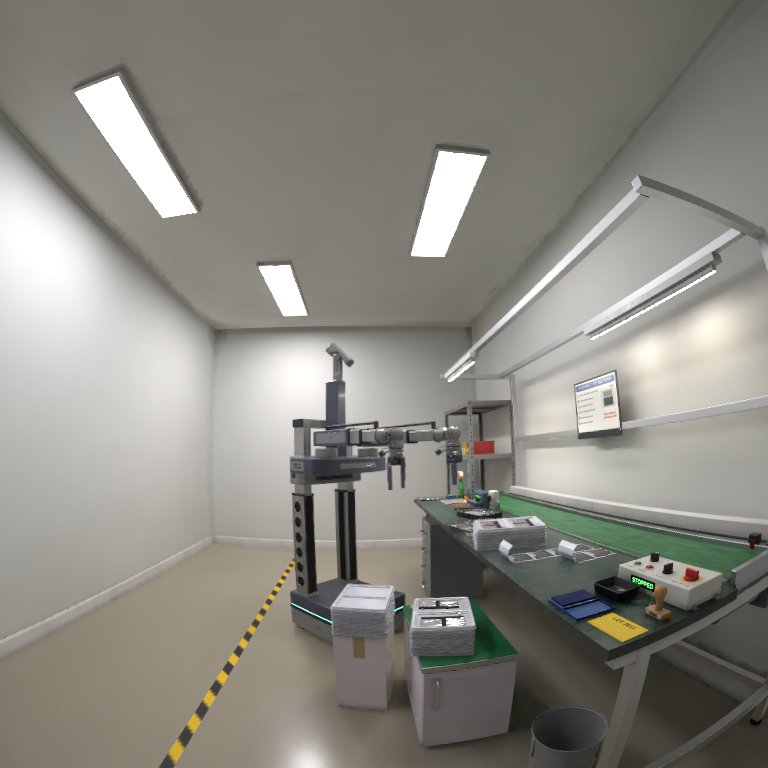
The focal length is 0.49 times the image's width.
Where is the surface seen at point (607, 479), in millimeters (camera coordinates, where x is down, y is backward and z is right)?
(567, -1920, 1327)

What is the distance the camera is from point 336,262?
3.02 m

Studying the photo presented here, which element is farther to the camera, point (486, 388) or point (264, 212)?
point (486, 388)

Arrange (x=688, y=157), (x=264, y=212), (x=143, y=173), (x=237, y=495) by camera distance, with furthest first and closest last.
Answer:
(x=237, y=495)
(x=264, y=212)
(x=143, y=173)
(x=688, y=157)

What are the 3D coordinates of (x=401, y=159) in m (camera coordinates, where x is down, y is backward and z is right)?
(-1.238, -1.826, 0.097)

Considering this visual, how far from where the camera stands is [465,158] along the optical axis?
175.0 cm

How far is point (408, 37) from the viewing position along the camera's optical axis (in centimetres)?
105.0

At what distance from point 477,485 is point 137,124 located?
15.204 feet

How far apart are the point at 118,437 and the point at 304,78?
264.9 cm

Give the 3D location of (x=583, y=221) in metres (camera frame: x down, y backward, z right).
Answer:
(-1.061, -2.067, 1.302)

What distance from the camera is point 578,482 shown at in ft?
7.36

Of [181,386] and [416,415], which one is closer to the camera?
[181,386]

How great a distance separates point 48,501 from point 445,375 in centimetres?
295.6

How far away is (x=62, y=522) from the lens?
1.59 m

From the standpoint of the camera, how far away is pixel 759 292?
0.87 metres

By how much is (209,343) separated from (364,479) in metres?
2.51

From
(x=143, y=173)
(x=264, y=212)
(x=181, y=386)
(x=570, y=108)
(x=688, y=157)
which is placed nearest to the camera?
(x=688, y=157)

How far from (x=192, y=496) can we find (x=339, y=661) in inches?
120.12

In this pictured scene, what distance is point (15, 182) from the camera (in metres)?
1.09

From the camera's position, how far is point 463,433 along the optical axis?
4478 mm

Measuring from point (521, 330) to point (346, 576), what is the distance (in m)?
2.48

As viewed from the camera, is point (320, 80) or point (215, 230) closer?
point (320, 80)

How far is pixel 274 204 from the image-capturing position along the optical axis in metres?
2.17
